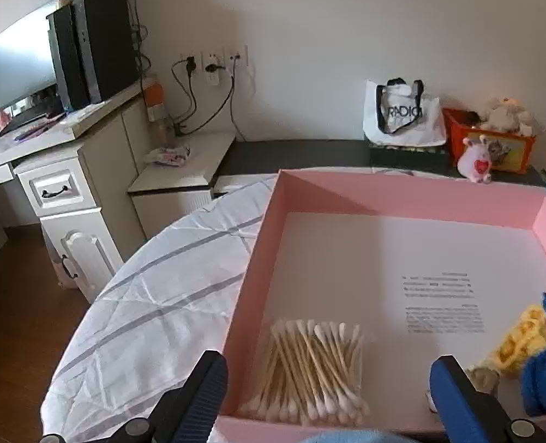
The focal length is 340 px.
the spot at pixel (219,38) distance to camera:
122 cm
the spot at pixel (405,260) depth (from camera):
31 cm
estimated depth of the spot at pixel (172,176):
121 cm
the spot at pixel (288,96) depth:
133 cm
viewer distance to the spot at pixel (210,54):
126 cm
